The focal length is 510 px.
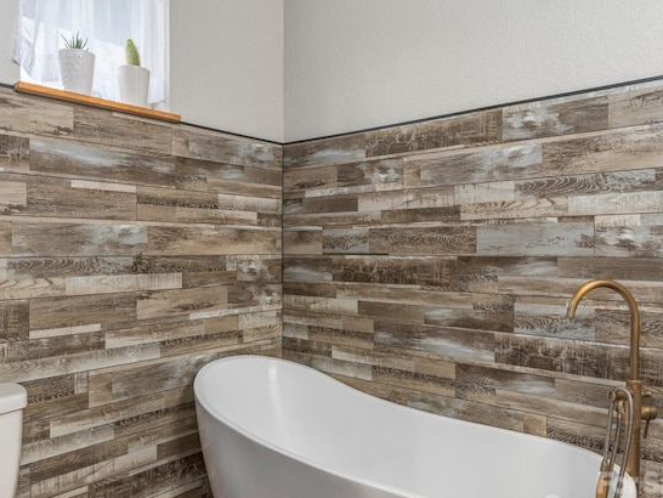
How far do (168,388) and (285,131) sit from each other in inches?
57.5

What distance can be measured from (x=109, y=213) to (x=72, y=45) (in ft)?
2.20

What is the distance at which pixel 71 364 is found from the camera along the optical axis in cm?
193

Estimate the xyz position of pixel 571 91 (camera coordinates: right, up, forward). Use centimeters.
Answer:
(87, 57, 185)

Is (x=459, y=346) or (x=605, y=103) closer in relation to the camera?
(x=605, y=103)

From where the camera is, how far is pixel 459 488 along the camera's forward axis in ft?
6.31

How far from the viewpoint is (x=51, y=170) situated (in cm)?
188

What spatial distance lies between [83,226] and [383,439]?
58.5 inches

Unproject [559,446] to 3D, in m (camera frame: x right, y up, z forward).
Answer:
(0.78, -0.68, 1.73)

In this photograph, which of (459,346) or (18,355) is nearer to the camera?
(18,355)

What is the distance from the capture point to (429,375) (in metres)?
2.20

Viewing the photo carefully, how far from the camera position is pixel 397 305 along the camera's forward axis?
2.31 meters

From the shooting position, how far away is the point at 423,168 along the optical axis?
2224 mm

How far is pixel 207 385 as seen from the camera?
2.13 metres

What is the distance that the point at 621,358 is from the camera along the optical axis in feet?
5.70

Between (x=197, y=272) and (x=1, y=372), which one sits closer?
(x=1, y=372)

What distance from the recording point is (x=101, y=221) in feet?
6.63

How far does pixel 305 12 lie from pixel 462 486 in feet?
7.82

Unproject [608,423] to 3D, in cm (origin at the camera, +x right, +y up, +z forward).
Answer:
(83, -52, 152)

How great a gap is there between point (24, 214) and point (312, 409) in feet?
4.76

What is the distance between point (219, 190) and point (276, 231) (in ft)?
1.40
